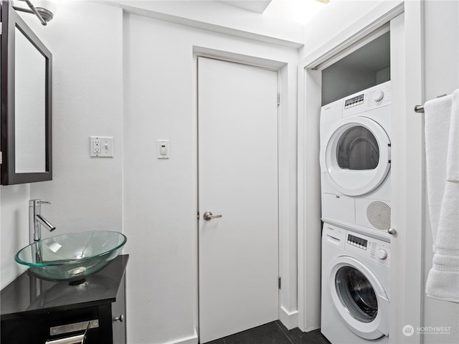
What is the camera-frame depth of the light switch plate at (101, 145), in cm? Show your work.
Opposite edges: (89, 146), (113, 146)
Actual size parallel to the image plane ≈ 13.6 cm
Size in pixels = 113 - 89 = 24 px
Focal length ≈ 230 px
Depth = focal length × actual size / size in pixels = 230 × 13.6 / 24 = 130.3 cm
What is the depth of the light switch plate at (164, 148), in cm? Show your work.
Opposite edges: (163, 139), (163, 159)
Actual size parallel to the image plane ≈ 12.4 cm
Size in pixels = 159 - 139 = 20 px
Depth = focal length × actual size / size in pixels = 230 × 12.4 / 20 = 142.6 cm
